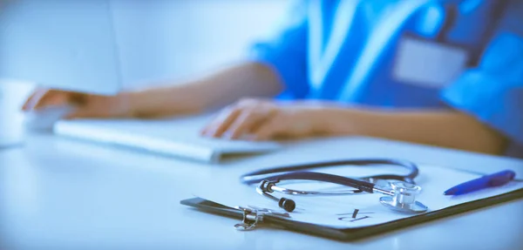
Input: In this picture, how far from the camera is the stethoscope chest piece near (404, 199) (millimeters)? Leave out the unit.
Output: 793
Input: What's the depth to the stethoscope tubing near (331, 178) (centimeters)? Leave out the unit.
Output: 81.8
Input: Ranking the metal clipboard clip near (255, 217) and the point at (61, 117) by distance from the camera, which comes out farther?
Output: point at (61, 117)
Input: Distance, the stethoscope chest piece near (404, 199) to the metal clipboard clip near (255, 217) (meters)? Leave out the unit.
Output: 0.133
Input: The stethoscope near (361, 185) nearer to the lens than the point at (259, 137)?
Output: Yep
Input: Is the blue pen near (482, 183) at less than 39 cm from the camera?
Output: Nope
